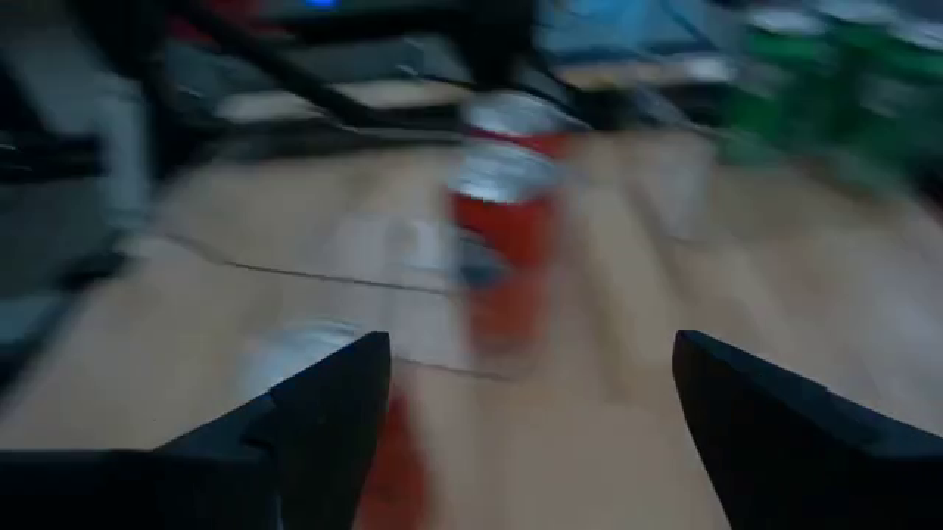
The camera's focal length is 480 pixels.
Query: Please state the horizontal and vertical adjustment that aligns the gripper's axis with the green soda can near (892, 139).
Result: 31.7 cm right, 2.0 cm up
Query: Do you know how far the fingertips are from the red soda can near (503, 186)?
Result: 15.4 cm
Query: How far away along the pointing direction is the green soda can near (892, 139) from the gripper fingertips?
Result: 29.3 cm
